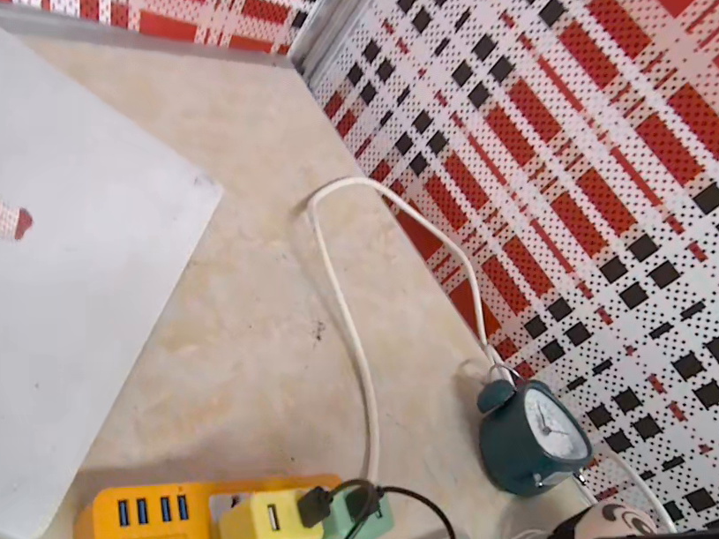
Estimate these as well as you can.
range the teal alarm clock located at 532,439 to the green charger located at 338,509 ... 245 millimeters
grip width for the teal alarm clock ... 87 millimeters
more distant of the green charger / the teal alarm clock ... the teal alarm clock
